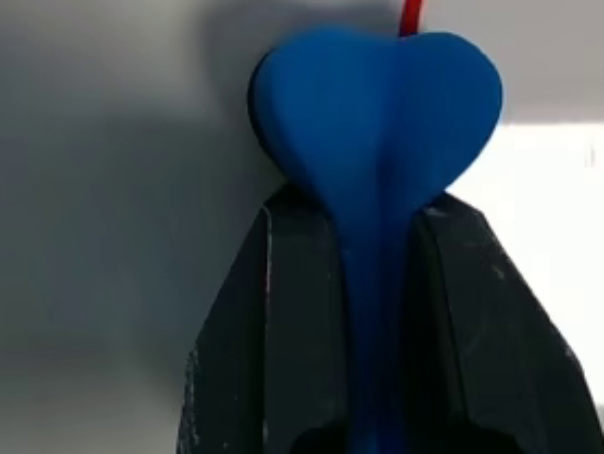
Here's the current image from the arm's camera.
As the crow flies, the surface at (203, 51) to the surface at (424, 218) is 0.04 m.
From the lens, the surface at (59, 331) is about 0.13 m away.
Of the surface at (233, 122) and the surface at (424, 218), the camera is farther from the surface at (233, 122).
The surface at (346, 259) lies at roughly 0.11 m from the camera.
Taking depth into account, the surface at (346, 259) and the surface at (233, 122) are 0.03 m apart.
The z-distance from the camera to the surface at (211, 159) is 0.13 m.
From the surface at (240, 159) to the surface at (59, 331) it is 0.04 m.
